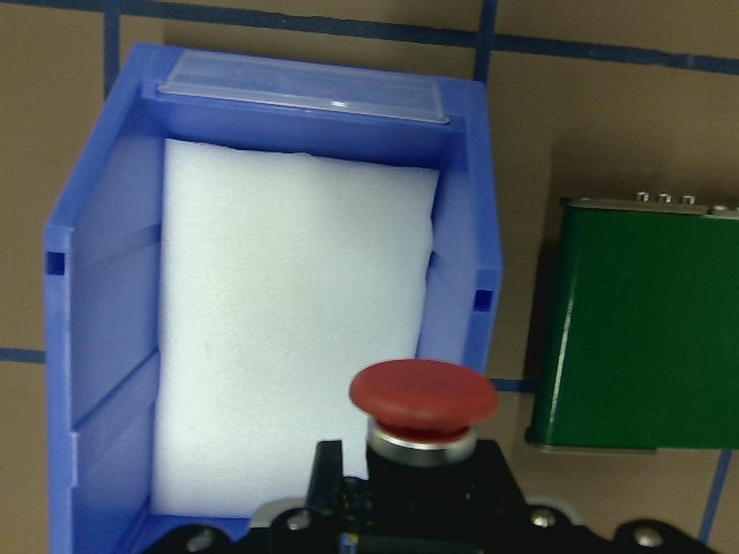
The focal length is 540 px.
Please report the distance between the lens and the red button at x=424, y=398. Use inches. Use a full sentence.
The distance between the lens and the red button at x=424, y=398 is 5.7 inches.

Depth to the spot at x=25, y=149, please. Use inches. Use a full sentence.
From the viewpoint of this photo, the spot at x=25, y=149 is 13.9 inches away.

Range to the spot at x=202, y=144 in inches? Use a full sentence.
Looking through the camera, the spot at x=202, y=144 is about 12.5 inches away.

